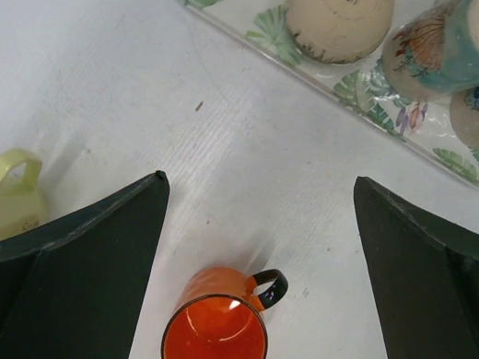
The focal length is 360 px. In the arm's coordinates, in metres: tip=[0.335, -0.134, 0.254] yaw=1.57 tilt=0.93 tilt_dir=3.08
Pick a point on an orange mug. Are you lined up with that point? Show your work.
Orange mug: at (216, 324)
Going straight down, the gripper lands at: (250, 167)
Gap right in the image ≈ -0.035 m
Gap up in the image ≈ -0.166 m
Image right, in the arm's axes = (cos(yaw), sin(yaw)) = (cos(1.57), sin(1.57)) = (0.001, 1.000)
Image up, in the arm's axes = (-sin(yaw), cos(yaw)) = (-1.000, 0.001)
Move = gap right * image right + gap up * image up = -0.035 * (0.001, 1.000) + (-0.166) * (-1.000, 0.001) = (0.166, -0.035) m
New position = tip + move = (0.335, -0.134) + (0.166, -0.035) = (0.501, -0.169) m
Distance to move = sqrt(0.166^2 + (-0.035)^2) = 0.170 m
Lined up (within 0.02 m)? 0.170 >= 0.02, so no
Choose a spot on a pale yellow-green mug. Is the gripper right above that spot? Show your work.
Pale yellow-green mug: at (11, 202)
Going straight down, the gripper lands at: (250, 167)
Gap right in the image ≈ -0.201 m
Gap up in the image ≈ -0.029 m
Image right, in the arm's axes = (cos(yaw), sin(yaw)) = (cos(1.57), sin(1.57)) = (0.001, 1.000)
Image up, in the arm's axes = (-sin(yaw), cos(yaw)) = (-1.000, 0.001)
Move = gap right * image right + gap up * image up = -0.201 * (0.001, 1.000) + (-0.029) * (-1.000, 0.001) = (0.029, -0.201) m
New position = tip + move = (0.335, -0.134) + (0.029, -0.201) = (0.364, -0.335) m
Distance to move = sqrt(0.029^2 + (-0.201)^2) = 0.203 m
Lined up (within 0.02 m)? 0.203 >= 0.02, so no
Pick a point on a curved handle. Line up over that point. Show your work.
Curved handle: at (9, 160)
Going straight down, the gripper lands at: (250, 167)
Gap right in the image ≈ -0.189 m
Gap up in the image ≈ 0.006 m
Image right, in the arm's axes = (cos(yaw), sin(yaw)) = (cos(1.57), sin(1.57)) = (0.001, 1.000)
Image up, in the arm's axes = (-sin(yaw), cos(yaw)) = (-1.000, 0.001)
Move = gap right * image right + gap up * image up = -0.189 * (0.001, 1.000) + 0.006 * (-1.000, 0.001) = (-0.006, -0.189) m
New position = tip + move = (0.335, -0.134) + (-0.006, -0.189) = (0.329, -0.323) m
Distance to move = sqrt((-0.006)^2 + (-0.189)^2) = 0.189 m
Lined up already (within 0.02 m)? 0.189 >= 0.02, so no
